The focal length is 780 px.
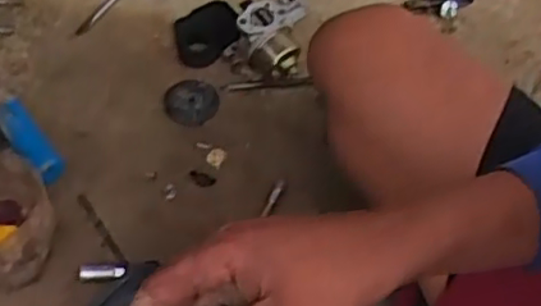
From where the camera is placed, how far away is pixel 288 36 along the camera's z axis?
795mm

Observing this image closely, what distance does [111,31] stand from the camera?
2.774 ft

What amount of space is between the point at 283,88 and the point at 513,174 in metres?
0.370

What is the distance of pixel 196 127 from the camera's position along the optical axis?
0.765 meters

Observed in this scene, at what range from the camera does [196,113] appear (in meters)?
0.773

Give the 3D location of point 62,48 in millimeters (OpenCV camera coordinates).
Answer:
(-225, -113, 830)

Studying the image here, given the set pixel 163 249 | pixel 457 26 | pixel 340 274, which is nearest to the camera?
pixel 340 274

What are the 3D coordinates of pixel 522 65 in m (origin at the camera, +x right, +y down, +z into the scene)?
(0.272, -0.094, 0.856)

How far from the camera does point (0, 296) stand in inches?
24.93

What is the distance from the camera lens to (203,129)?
0.764 metres

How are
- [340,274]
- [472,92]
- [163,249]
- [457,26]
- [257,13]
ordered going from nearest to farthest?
[340,274] < [472,92] < [163,249] < [257,13] < [457,26]

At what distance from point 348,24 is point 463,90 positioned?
0.358ft

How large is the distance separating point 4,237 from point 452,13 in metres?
0.559

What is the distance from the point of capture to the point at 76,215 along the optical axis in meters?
0.688

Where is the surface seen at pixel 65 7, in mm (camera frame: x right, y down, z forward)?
(-230, -164, 864)

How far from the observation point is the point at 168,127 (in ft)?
2.486

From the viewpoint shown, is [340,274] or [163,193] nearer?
[340,274]

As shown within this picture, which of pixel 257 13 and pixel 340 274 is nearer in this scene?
pixel 340 274

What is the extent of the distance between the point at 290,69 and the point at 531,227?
0.385 metres

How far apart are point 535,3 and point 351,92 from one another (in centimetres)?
44.9

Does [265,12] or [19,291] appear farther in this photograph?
[265,12]

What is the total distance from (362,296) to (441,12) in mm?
557

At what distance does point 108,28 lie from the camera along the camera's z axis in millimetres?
847
